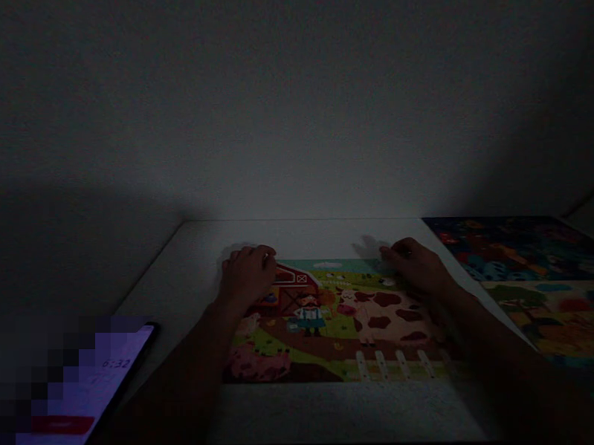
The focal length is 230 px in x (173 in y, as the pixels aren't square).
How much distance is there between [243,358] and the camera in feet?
0.892

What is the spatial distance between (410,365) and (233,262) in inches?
11.61

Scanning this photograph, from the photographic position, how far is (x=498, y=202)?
0.558m

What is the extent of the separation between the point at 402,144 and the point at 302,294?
49.5 cm

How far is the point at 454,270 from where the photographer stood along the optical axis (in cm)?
39.9

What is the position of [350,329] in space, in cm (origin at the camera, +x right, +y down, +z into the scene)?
(7.2, 19.3, 30.0)

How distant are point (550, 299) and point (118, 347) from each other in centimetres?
61.5

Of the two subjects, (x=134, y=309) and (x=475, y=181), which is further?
(x=475, y=181)

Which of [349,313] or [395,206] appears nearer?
[349,313]

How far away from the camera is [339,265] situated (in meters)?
0.412

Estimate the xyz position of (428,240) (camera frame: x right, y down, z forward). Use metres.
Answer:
(0.275, 0.051, 0.475)

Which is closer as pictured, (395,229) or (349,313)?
(349,313)

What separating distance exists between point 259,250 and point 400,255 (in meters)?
0.229

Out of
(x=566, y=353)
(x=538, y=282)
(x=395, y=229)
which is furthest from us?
(x=395, y=229)

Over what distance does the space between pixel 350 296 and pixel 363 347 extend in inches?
3.53

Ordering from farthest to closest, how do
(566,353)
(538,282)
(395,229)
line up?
(395,229)
(538,282)
(566,353)

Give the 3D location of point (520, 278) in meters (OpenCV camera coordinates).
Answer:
(0.381, 0.128, 0.381)

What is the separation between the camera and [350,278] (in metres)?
0.382

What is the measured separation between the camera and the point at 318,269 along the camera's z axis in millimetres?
403

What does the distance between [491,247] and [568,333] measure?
0.695 ft

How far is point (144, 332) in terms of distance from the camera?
0.964 ft

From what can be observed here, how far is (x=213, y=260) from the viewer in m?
0.441

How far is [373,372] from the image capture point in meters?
0.253
